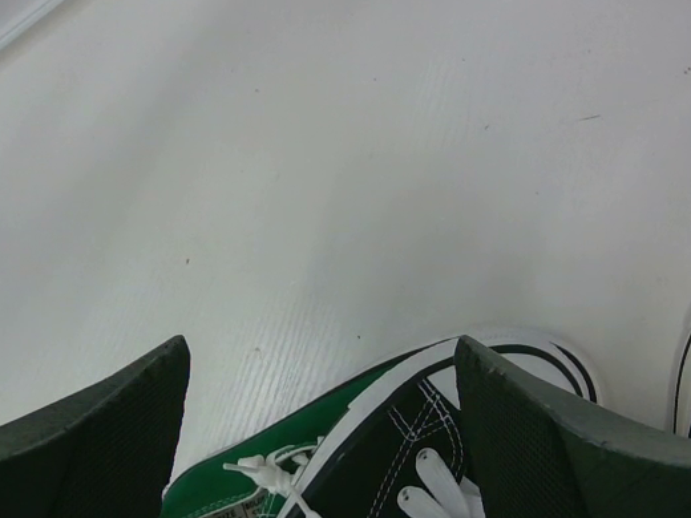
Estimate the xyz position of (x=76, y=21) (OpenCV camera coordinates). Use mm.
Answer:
(-235, -207, 447)

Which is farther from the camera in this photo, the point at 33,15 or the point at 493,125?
the point at 33,15

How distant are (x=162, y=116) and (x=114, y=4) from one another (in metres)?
0.128

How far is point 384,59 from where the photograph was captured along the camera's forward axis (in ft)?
1.229

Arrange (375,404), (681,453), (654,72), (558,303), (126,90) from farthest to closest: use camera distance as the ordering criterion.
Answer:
(126,90) > (654,72) > (558,303) > (375,404) > (681,453)

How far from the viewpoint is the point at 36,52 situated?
0.448m

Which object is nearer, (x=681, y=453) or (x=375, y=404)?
(x=681, y=453)

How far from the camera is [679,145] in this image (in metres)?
0.316

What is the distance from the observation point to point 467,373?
135mm

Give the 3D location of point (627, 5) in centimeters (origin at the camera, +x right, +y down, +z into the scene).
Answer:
(18.3, -16.4, 34.7)

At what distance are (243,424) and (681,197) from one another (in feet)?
0.971

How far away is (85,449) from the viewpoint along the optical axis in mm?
82

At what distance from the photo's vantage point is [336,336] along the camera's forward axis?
328 millimetres

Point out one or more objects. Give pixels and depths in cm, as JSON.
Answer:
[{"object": "black shoe", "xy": [435, 488], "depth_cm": 19.7}, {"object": "green shoe", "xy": [249, 509], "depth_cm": 25.9}]

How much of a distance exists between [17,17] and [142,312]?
294 mm

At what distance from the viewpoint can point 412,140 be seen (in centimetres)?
35.3

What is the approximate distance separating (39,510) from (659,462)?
0.260 feet

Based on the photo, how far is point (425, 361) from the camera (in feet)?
0.767
